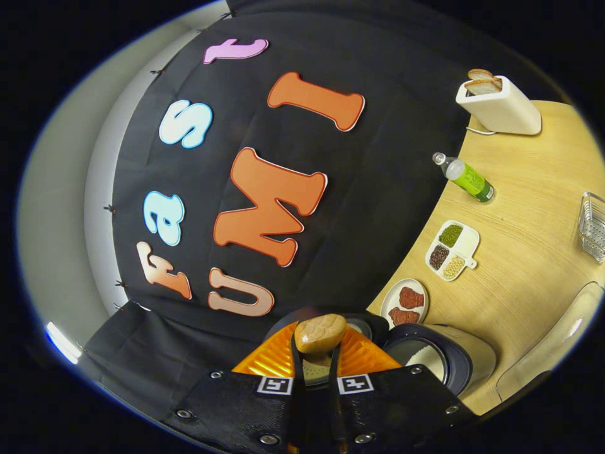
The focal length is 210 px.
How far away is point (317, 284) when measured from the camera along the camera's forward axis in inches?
30.13

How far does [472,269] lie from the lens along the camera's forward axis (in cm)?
35.3

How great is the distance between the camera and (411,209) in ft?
2.08

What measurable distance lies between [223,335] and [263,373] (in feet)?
3.80

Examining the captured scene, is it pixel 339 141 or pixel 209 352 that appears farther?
pixel 209 352

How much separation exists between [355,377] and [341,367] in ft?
0.05

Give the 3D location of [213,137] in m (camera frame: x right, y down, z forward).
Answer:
(-0.303, -0.343, 0.566)

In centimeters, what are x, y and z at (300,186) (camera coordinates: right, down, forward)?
(-0.8, -14.3, 62.0)

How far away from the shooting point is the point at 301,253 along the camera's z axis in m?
0.71

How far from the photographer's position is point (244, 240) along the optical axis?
693 mm

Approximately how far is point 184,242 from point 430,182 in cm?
97.4

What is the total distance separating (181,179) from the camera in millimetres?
623

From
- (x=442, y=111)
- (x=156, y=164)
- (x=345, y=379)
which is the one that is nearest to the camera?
(x=345, y=379)

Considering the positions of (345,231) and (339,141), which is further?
(345,231)

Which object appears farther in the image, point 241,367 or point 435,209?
point 435,209

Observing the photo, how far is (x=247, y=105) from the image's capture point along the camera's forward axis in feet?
1.72

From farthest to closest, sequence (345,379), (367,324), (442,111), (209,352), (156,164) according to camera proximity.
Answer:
(209,352) > (156,164) > (442,111) > (367,324) > (345,379)

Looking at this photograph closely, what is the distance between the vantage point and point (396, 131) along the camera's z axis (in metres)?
0.53

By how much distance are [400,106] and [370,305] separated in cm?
90.6

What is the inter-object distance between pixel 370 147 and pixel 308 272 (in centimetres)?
54.8

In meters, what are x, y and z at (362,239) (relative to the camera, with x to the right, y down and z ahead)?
(0.212, 0.049, 0.683)

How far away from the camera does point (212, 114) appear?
21.00 inches

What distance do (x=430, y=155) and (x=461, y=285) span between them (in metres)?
0.49
